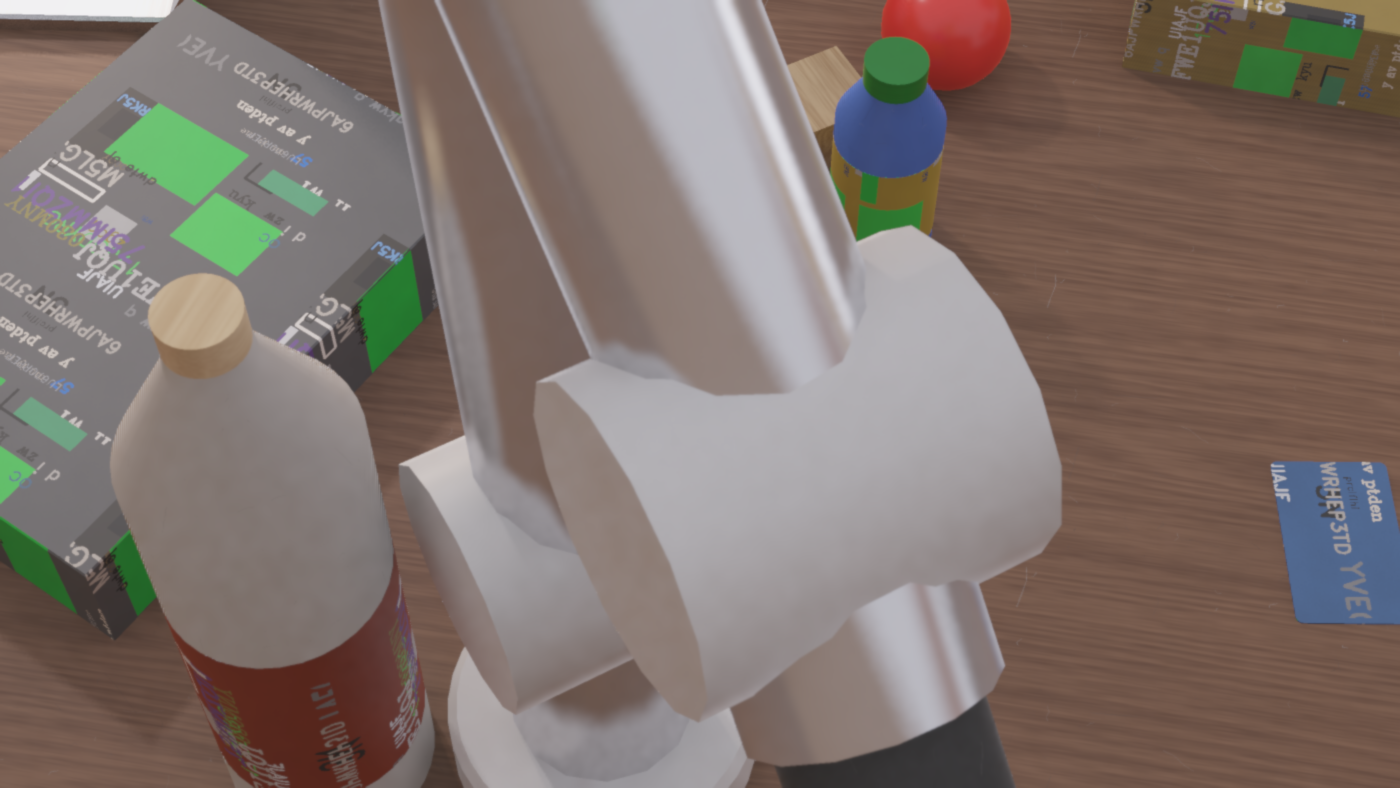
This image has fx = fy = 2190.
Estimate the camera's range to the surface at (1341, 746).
94.2 cm
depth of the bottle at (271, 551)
72.8 cm
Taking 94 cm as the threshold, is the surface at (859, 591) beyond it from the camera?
No
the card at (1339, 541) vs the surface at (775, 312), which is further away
The card at (1339, 541)
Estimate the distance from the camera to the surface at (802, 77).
110.3 cm
